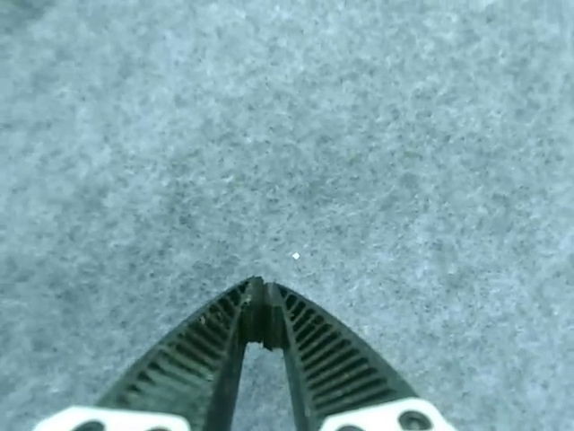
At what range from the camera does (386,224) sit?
0.135m

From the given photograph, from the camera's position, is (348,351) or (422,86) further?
(422,86)

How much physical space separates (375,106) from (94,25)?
0.103 meters

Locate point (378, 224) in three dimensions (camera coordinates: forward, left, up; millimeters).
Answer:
(135, -26, -3)

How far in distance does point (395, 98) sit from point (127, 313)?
11.4cm

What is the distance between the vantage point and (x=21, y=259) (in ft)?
0.417

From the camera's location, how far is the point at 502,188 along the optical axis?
0.457ft

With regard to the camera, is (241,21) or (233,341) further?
(241,21)

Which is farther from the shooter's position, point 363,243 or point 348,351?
point 363,243

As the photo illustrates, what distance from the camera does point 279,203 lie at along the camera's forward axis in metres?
0.135

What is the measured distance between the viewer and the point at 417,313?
131mm

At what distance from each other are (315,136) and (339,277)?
48mm

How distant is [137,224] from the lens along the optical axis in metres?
0.131

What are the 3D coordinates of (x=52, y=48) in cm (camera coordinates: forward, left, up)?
(14.0, 8.6, 5.8)

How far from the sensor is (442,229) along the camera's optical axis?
0.445 ft

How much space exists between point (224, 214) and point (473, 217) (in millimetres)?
83

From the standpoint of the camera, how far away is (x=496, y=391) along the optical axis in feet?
0.419
